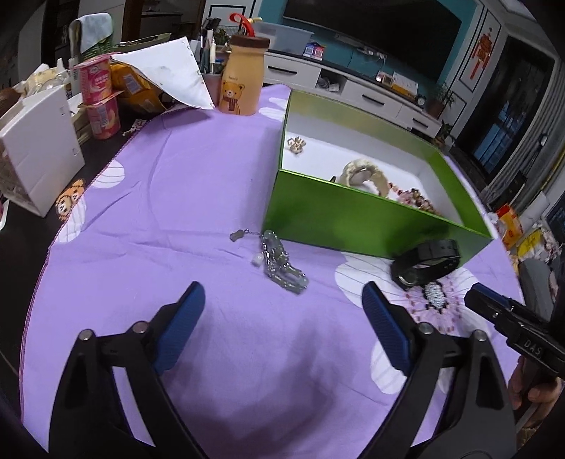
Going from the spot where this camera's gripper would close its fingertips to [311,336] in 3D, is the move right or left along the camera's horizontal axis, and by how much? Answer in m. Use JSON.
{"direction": "right", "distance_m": 0.022}

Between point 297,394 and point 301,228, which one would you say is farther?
point 301,228

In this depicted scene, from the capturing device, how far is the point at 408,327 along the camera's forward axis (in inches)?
2.72

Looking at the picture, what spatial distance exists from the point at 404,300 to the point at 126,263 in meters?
0.255

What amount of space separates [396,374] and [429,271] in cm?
11.5

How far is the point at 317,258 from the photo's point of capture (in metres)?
0.192

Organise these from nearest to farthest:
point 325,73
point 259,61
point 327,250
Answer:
point 327,250, point 259,61, point 325,73

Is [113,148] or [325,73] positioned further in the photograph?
[325,73]

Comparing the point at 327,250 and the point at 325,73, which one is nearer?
the point at 327,250

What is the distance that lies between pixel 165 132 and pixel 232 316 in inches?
10.20

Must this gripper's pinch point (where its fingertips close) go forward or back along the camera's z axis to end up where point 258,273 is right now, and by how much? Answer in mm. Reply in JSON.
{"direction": "forward", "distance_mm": 38}

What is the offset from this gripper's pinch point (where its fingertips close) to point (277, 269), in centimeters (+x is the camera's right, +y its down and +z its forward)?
(-0.4, 0.1, 3.8)

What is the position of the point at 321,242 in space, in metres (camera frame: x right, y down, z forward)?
(0.035, 0.016, 0.192)

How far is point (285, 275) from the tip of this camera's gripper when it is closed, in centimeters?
3.7

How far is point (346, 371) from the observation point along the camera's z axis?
0.434 ft

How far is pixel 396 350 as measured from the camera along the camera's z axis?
0.066m

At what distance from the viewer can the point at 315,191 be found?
0.485ft

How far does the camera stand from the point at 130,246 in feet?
0.493

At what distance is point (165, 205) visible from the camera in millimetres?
184

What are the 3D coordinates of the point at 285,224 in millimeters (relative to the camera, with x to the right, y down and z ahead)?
(2, 0, 177)

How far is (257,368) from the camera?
0.123m

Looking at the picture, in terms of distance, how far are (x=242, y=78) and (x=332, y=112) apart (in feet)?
0.488

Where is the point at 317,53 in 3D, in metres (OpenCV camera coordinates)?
(0.289, -1.414, 1.377)

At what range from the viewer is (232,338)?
0.133 meters

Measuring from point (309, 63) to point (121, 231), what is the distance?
1.801 metres

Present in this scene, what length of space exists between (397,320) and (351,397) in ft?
0.333

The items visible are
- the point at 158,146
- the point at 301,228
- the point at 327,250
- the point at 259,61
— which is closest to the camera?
the point at 301,228
